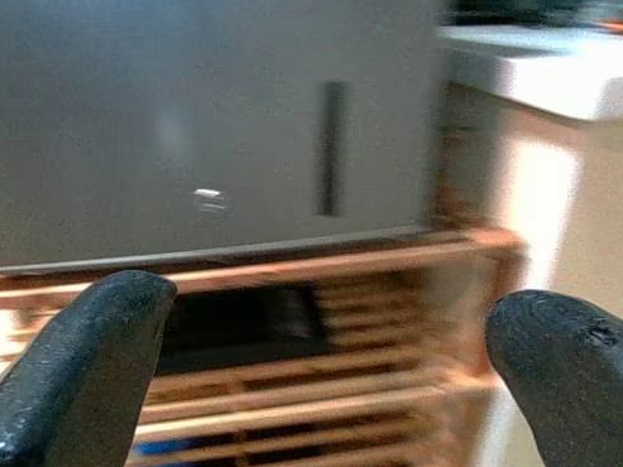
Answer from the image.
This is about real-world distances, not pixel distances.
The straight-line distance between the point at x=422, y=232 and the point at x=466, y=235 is 6.6 cm.
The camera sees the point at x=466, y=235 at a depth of 49.6 cm.
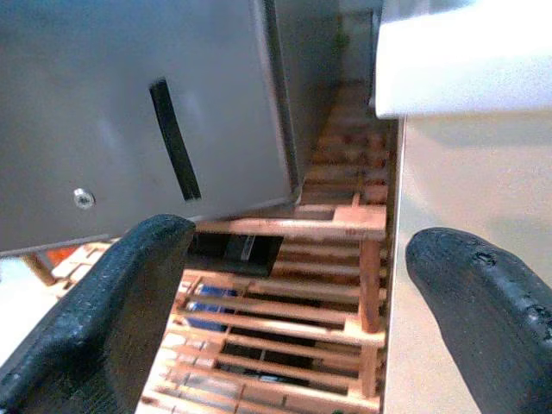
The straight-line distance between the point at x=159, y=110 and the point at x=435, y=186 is 23.9 cm.
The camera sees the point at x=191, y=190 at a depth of 36.1 cm.
